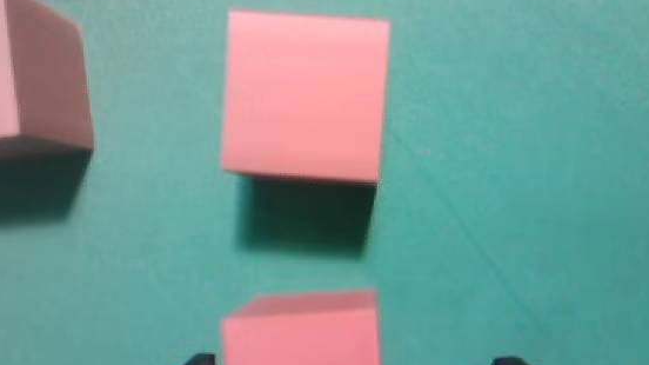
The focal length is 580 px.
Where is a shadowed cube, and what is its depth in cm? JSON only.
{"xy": [34, 110], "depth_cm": 11.2}
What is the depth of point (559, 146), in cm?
13.4
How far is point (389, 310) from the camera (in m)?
0.136
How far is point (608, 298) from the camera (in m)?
0.135
